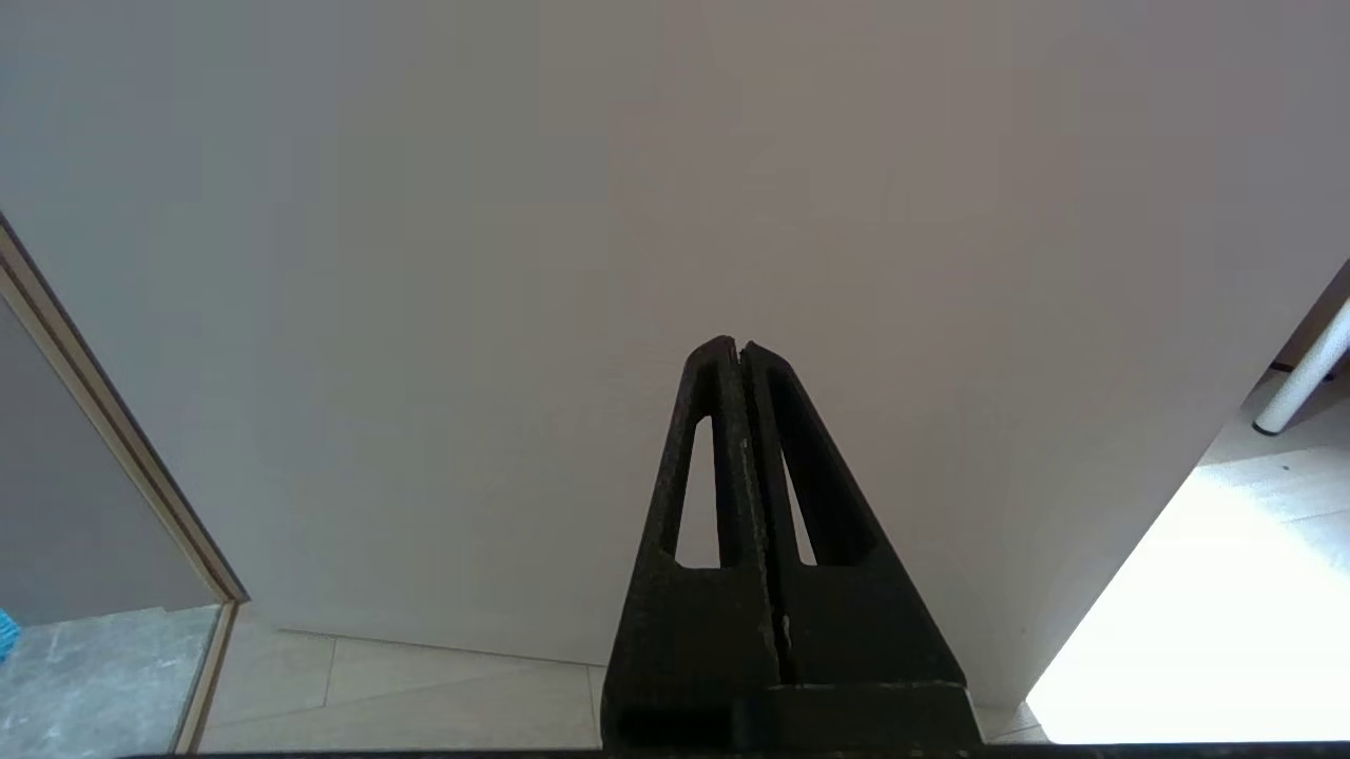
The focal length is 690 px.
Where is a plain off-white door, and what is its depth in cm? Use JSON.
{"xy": [675, 212], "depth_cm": 45.8}
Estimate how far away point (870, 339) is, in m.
0.509
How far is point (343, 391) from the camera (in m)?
0.598
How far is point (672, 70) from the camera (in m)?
0.398
